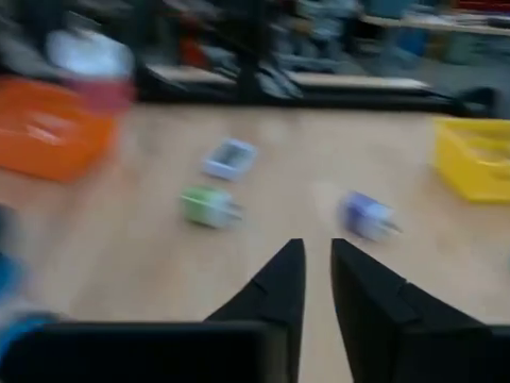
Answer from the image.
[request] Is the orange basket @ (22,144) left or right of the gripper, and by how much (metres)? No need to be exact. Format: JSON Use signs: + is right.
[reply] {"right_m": -0.27}
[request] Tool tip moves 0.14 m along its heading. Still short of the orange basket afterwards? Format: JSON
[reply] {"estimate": true}
